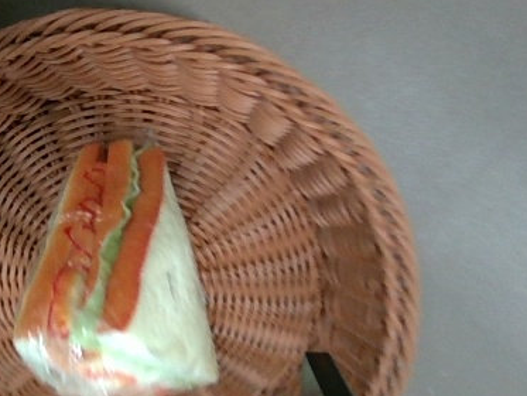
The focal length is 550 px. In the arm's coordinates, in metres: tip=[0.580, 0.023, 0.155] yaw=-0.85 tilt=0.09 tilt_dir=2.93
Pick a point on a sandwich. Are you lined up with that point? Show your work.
Sandwich: pixel (119, 276)
Where the gripper would land: (167, 277)
Offset right in the picture ~ -0.016 m
Offset up in the picture ~ 0.007 m
Picture right, in the arm's axes = (cos(yaw), sin(yaw)) = (cos(-0.85), sin(-0.85)) = (0.660, -0.751)
Picture up, in the arm's axes = (-sin(yaw), cos(yaw)) = (0.751, 0.660)
Move = offset right * picture right + offset up * picture up = -0.016 * (0.660, -0.751) + 0.007 * (0.751, 0.660) = (-0.005, 0.017) m
Goal = tip + move = (0.580, 0.023) + (-0.005, 0.017) = (0.575, 0.040) m
Distance to move = sqrt((-0.005)**2 + 0.017**2) = 0.018 m
Lined up (within 0.02 m)? 0.018 < 0.02, so yes
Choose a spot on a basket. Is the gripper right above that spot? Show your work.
Basket: pixel (324, 207)
Where the gripper would land: (167, 277)
Offset right in the picture ~ 0.076 m
Offset up in the picture ~ 0.013 m
Picture right, in the arm's axes = (cos(yaw), sin(yaw)) = (cos(-0.85), sin(-0.85)) = (0.660, -0.751)
Picture up, in the arm's axes = (-sin(yaw), cos(yaw)) = (0.751, 0.660)
Move = offset right * picture right + offset up * picture up = 0.076 * (0.660, -0.751) + 0.013 * (0.751, 0.660) = (0.060, -0.048) m
Goal = tip + move = (0.580, 0.023) + (0.060, -0.048) = (0.640, -0.025) m
Distance to move = sqrt(0.060**2 + (-0.048)**2) = 0.077 m
Lined up (within 0.02 m)? 0.077 >= 0.02, so no
